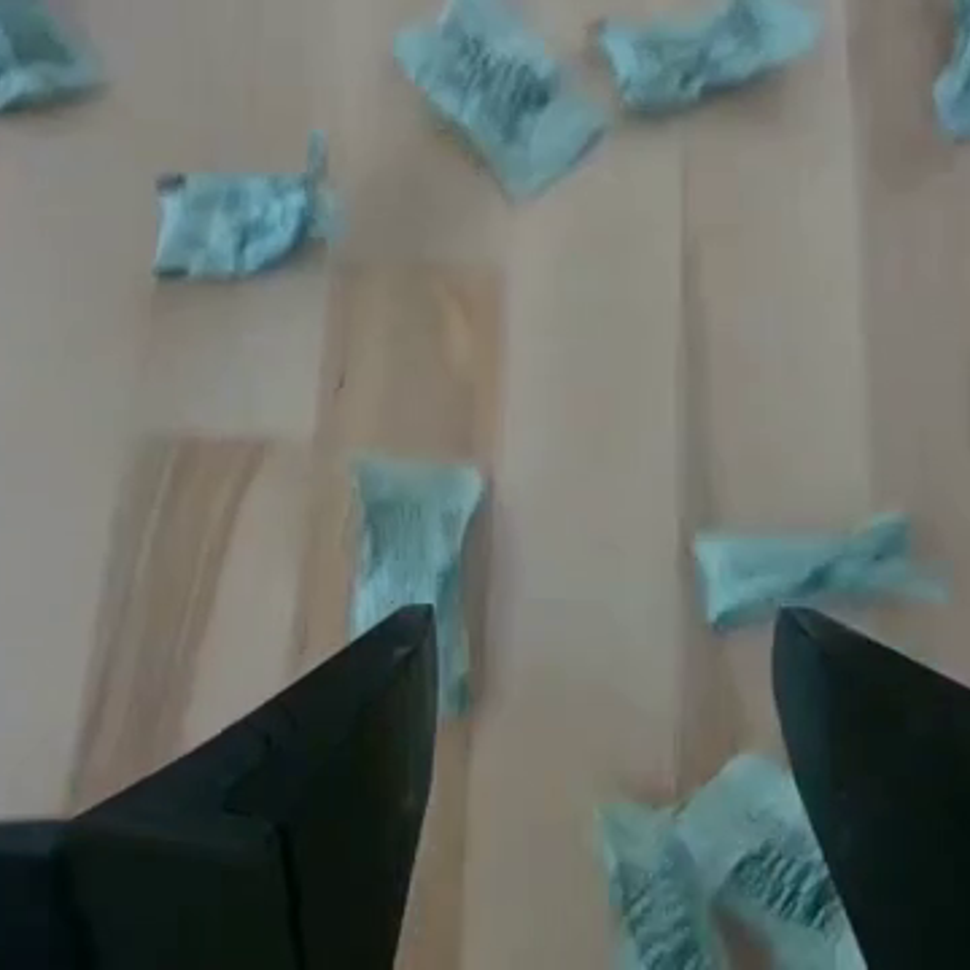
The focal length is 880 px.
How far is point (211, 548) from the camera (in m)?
0.197
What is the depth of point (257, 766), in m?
0.066
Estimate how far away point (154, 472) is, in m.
0.201
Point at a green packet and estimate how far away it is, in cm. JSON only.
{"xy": [483, 68], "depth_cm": 22.4}
